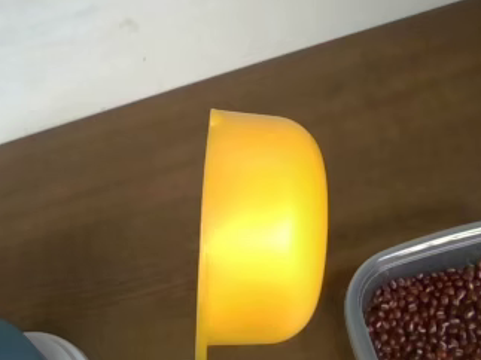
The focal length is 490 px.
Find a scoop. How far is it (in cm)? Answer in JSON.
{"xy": [262, 255], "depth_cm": 10.2}
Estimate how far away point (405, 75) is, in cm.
48.8
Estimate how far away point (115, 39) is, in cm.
49.4
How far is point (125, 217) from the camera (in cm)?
48.5
